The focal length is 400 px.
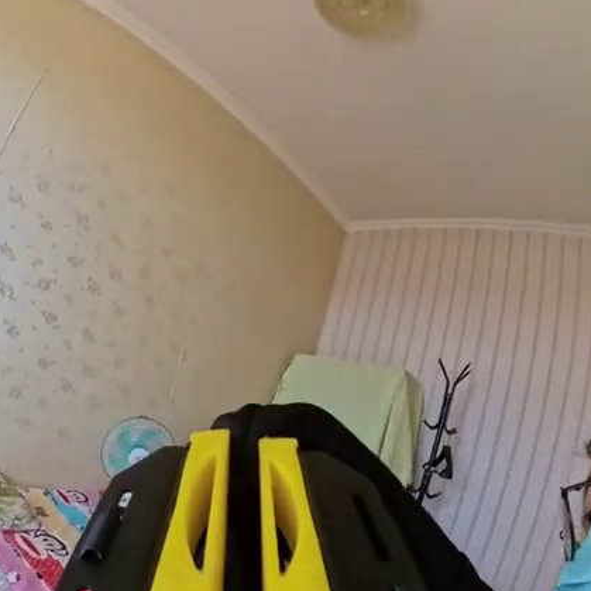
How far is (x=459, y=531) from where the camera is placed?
221.4cm

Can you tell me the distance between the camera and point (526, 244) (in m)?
2.85

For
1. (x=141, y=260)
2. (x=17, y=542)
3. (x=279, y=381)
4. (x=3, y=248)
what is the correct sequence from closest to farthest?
(x=17, y=542), (x=3, y=248), (x=141, y=260), (x=279, y=381)

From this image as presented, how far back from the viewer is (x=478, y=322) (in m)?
2.79

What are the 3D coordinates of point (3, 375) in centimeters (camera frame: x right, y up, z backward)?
(-134.9, -27.3, -152.0)

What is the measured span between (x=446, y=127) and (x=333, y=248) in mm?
1535

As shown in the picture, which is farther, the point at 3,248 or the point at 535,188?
the point at 535,188

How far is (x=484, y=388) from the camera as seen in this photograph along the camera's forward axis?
8.425 ft

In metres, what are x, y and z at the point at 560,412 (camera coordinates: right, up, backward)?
(1.760, -0.612, -2.239)

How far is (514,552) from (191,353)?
2475 mm

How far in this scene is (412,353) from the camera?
2.94m

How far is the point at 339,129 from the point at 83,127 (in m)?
1.58

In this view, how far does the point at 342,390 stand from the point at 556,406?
1.48 metres

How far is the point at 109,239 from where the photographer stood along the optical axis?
2023mm

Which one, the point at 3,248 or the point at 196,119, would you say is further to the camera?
the point at 196,119

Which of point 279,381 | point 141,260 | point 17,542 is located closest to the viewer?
point 17,542

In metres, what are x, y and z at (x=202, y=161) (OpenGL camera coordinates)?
(-0.564, 0.884, -2.542)

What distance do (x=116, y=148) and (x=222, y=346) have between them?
137.9cm

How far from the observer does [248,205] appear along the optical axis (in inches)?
111.93

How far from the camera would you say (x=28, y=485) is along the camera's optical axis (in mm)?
1515

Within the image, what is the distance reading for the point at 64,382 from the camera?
5.766ft

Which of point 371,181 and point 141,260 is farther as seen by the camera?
point 371,181

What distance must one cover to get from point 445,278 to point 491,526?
1838mm
